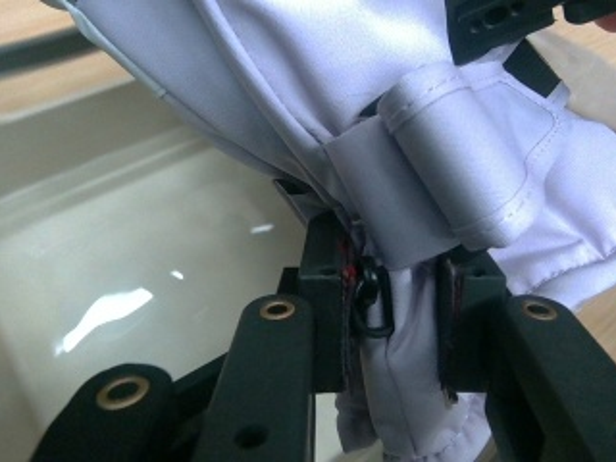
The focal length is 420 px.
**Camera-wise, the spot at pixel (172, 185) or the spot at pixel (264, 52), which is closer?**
the spot at pixel (264, 52)

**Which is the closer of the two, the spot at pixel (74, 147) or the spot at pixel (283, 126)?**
the spot at pixel (283, 126)

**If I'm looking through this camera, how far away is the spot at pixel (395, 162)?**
7.7 centimeters

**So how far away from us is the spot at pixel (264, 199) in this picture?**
27.6 centimeters

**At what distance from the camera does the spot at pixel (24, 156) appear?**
24.5 centimeters

